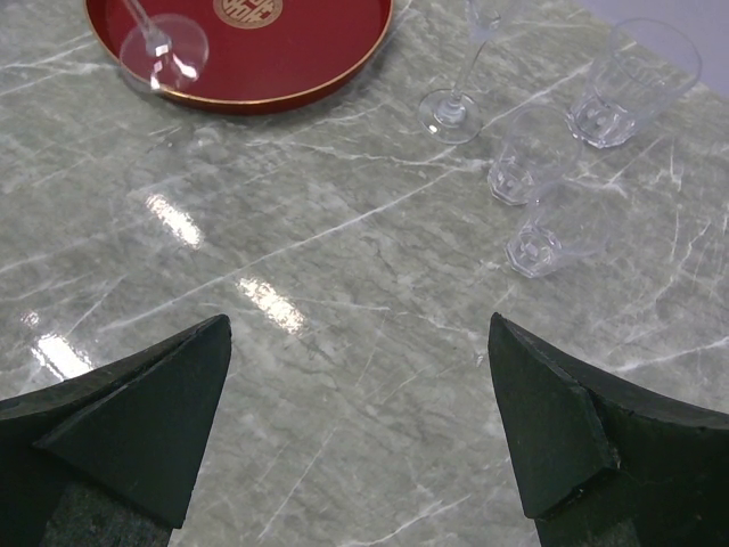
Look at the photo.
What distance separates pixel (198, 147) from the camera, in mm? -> Roughly 405 millimetres.
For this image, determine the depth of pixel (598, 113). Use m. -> Pixel (598, 113) sits about 0.461 metres away.
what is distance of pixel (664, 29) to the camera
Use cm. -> Approximately 48.9 centimetres.
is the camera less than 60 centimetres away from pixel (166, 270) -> yes
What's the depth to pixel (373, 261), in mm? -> The depth is 383 millimetres.
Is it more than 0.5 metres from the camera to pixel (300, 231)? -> no
